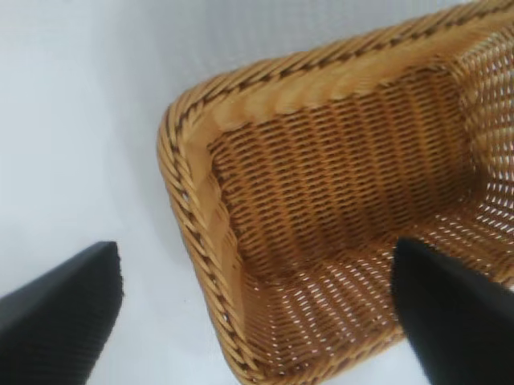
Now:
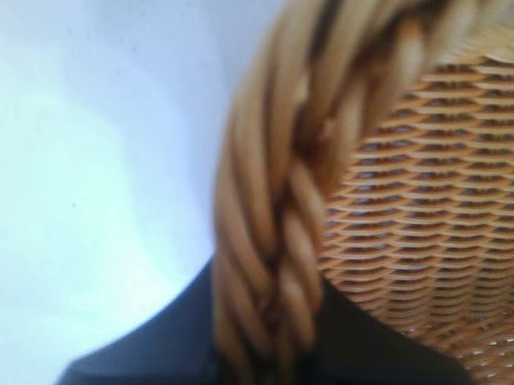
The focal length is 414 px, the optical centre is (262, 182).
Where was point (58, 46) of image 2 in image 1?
[102, 154]
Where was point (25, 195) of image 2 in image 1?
[94, 228]
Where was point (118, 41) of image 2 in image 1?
[127, 146]
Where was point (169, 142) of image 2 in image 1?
[157, 187]
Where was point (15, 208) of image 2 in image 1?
[90, 236]
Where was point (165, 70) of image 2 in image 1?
[149, 154]
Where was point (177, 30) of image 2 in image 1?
[152, 136]
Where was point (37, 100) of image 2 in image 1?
[95, 180]
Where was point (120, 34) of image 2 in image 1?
[127, 143]
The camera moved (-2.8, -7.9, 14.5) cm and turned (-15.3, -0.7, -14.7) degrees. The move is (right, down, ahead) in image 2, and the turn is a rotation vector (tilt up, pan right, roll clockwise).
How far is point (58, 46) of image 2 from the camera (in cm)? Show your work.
In image 1: (102, 154)
Lens distortion: small
Corrected for the turn = (102, 154) rotated by (15.3, 0.7, 14.7) degrees = (125, -3)
Shift in x = 125 - 58 = 67 px
Pixels from centre = 125 - 262 = -137 px
Depth = (focal length * move right - pixels from centre * move ahead) / shift = (414 * (-2.8) - (-137) * 14.5) / 67 = (-1159.2 - (-1986.5)) / 67 = 827.3 / 67 = 12.3 cm
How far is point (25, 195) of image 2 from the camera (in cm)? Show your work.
In image 1: (94, 228)
Lens distortion: small
Corrected for the turn = (94, 228) rotated by (15.3, 0.7, 14.7) degrees = (105, 73)
Shift in y = 73 - 195 = -122 px
Pixels from centre = 73 - 182 = -109 px
Depth = (focal length * move down - pixels from centre * move ahead) / shift = (414 * (-7.9) - (-109) * 14.5) / (-122) = (-3270.6 - (-1580.5)) / (-122) = -1690.1 / (-122) = 13.9 cm
